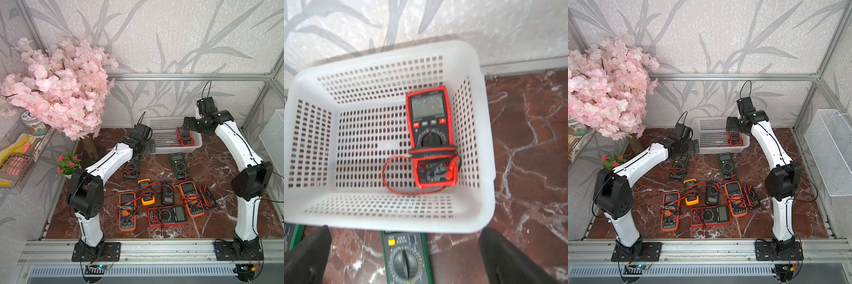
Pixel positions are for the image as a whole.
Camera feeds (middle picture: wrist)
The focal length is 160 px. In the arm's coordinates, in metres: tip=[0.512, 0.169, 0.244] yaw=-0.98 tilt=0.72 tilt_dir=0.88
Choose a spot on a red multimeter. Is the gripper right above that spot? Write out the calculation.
Red multimeter: pixel (430, 128)
Where the gripper would land: (431, 198)
Offset right in the image ≈ 0.002 m
Offset up in the image ≈ 0.114 m
Image right, in the arm's axes = (cos(yaw), sin(yaw)) = (cos(-0.98), sin(-0.98)) = (0.557, -0.830)
Image up, in the arm's axes = (-sin(yaw), cos(yaw)) = (0.830, 0.557)
Move = offset right × image right + offset up × image up = 0.002 × (0.557, -0.830) + 0.114 × (0.830, 0.557) = (0.096, 0.062) m
Goal = tip + move = (0.512, 0.169) + (0.096, 0.062) = (0.608, 0.231) m
Length of the move = √(0.096² + 0.062²) = 0.114 m
Lined up (within 0.02 m)? 0.114 ≥ 0.02, so no
